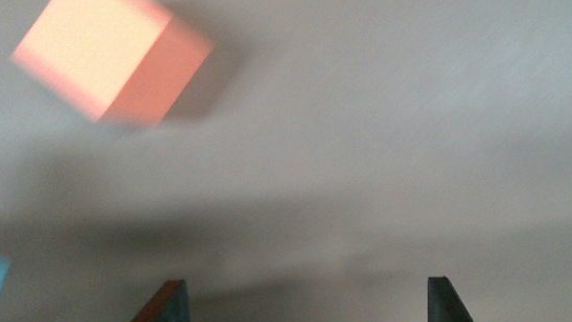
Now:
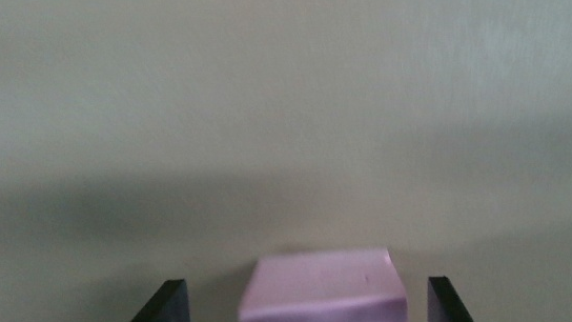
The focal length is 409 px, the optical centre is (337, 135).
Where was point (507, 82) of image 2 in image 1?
[351, 202]
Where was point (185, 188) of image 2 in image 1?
[114, 289]
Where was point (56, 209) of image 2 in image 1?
[20, 308]
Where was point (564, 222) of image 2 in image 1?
[404, 310]
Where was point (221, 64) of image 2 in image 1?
[138, 196]
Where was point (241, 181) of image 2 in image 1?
[154, 283]
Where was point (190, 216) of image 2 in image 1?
[118, 310]
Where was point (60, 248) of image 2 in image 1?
out of view
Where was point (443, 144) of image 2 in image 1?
[304, 251]
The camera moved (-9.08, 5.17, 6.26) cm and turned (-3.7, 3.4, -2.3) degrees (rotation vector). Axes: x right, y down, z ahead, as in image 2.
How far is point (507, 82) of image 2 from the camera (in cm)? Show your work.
In image 1: (351, 202)
Lens distortion: small
Corrected for the turn = (351, 202) rotated by (3.7, -3.4, 2.3) degrees = (325, 175)
Shift in x = 325 − 507 = -182 px
Pixels from centre = 325 − 337 = -12 px
Depth = (focal length × move right − pixels from centre × move ahead) ÷ shift = (409 × (-9.08) − (-12) × 6.26) ÷ (-182) = (-3713.72 − (-75.12)) ÷ (-182) = -3638.6 ÷ (-182) = 20.0 cm
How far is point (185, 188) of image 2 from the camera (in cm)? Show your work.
In image 1: (114, 289)
Lens distortion: small
Corrected for the turn = (114, 289) rotated by (3.7, -3.4, 2.3) degrees = (81, 255)
Shift in x = 81 − 185 = -104 px
Pixels from centre = 81 − 337 = -256 px
Depth = (focal length × move right − pixels from centre × move ahead) ÷ shift = (409 × (-9.08) − (-256) × 6.26) ÷ (-104) = (-3713.72 − (-1602.56)) ÷ (-104) = -2111.16 ÷ (-104) = 20.3 cm
